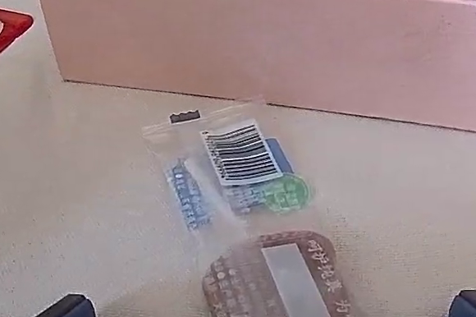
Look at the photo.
Hey, how wide's the barcode at pixel column 240, row 154? Reply in plain English.
Answer: Measured across, the barcode at pixel column 240, row 154 comes to 20 mm.
If I drew a straight line from the barcode at pixel column 240, row 154 to the long pink box at pixel column 464, row 39, how long would it be? Reply in plain English.
Answer: Between the barcode at pixel column 240, row 154 and the long pink box at pixel column 464, row 39, the distance is 83 mm.
